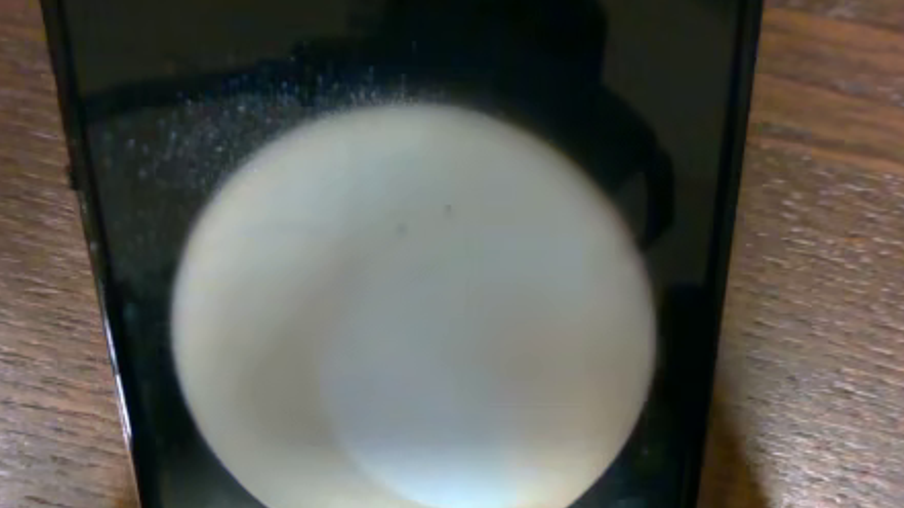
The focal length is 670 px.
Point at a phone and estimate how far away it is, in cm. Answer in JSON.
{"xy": [201, 60], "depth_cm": 6.9}
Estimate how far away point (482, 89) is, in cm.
6.9
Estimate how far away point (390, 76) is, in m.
0.07
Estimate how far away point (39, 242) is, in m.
0.08
